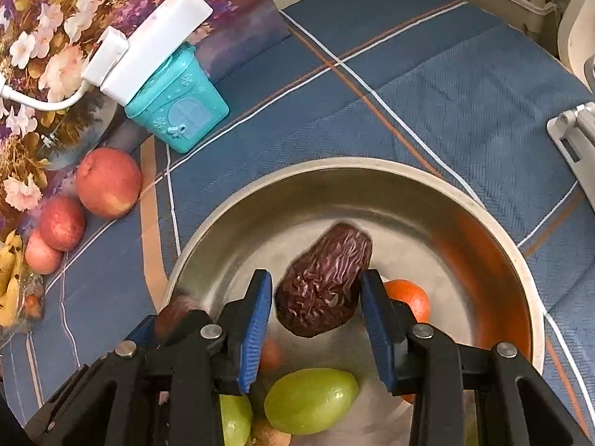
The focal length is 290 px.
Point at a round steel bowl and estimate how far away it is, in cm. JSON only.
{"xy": [433, 236], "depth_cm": 15.8}
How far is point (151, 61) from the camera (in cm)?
19.2
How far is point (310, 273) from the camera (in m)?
0.116
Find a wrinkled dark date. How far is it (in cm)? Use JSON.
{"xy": [319, 291], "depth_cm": 11.3}
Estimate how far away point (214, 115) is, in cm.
26.3
